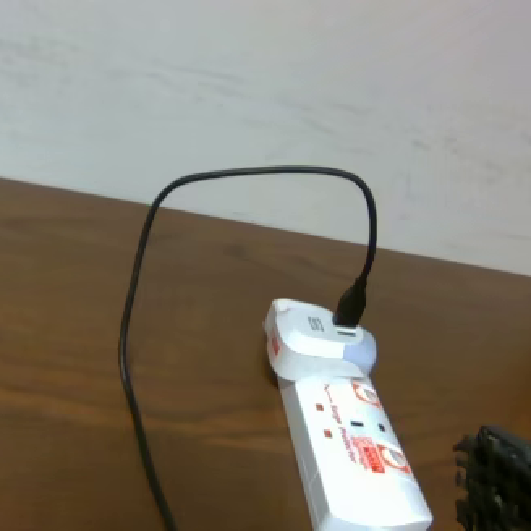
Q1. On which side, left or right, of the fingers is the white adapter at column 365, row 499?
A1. It's right for the white adapter at column 365, row 499.

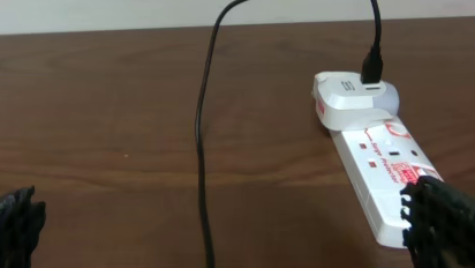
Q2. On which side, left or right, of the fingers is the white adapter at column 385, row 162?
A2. It's right for the white adapter at column 385, row 162.

